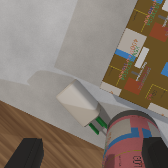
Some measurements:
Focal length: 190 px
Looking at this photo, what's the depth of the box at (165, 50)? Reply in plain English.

Measured from the camera, the box at (165, 50) is 6.3 inches away.

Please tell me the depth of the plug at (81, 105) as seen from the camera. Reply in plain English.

The plug at (81, 105) has a depth from the camera of 7.8 inches.

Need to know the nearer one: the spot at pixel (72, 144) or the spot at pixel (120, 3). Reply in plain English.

In this photo, of the spot at pixel (72, 144) and the spot at pixel (120, 3), the one closer to the camera is the spot at pixel (120, 3).

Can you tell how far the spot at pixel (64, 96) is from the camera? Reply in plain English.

The spot at pixel (64, 96) lies at roughly 7.8 inches from the camera.

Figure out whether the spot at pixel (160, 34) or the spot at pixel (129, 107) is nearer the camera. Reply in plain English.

Of the spot at pixel (129, 107) and the spot at pixel (160, 34), the camera is closer to the spot at pixel (160, 34).

